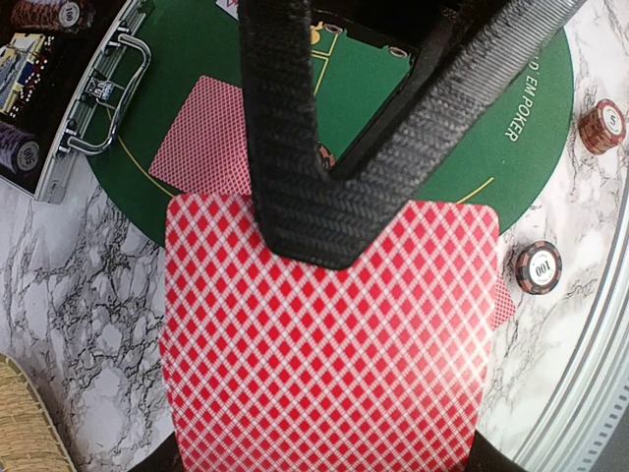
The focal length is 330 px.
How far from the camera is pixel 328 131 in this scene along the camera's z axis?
0.23m

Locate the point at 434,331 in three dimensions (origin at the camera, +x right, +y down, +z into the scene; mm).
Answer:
(21, 16, 56)

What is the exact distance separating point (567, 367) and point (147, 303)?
0.35 m

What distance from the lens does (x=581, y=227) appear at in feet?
0.73

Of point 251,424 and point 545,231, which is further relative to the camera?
point 545,231

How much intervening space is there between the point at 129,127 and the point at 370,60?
19.9 centimetres

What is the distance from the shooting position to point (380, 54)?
225mm

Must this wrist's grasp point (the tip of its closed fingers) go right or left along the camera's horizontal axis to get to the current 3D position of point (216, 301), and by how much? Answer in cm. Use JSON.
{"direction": "left", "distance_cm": 1.9}

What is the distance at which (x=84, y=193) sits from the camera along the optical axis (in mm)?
230

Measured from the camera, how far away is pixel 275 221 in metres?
0.05

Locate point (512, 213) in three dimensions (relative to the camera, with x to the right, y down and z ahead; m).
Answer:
(0.145, -0.022, 0.221)

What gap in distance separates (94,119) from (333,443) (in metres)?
0.30

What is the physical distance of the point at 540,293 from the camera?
20.6 centimetres

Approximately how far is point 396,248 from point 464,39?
3.7cm

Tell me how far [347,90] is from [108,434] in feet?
1.18

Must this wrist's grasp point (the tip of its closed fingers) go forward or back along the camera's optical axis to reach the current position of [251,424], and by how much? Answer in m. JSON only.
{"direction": "back", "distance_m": 0.036}

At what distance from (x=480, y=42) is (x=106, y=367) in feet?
1.02

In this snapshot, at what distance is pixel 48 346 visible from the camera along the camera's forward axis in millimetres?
230

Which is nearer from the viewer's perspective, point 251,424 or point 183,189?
point 251,424

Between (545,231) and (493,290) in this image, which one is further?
(545,231)

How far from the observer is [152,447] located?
22.6 cm

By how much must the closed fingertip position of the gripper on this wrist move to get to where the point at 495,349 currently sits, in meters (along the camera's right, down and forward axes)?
(0.134, 0.029, 0.130)

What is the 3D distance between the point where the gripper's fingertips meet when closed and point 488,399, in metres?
0.20

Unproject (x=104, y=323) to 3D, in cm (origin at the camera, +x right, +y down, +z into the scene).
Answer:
(-17.8, 6.6, 22.9)

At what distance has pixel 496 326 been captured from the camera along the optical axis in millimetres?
223
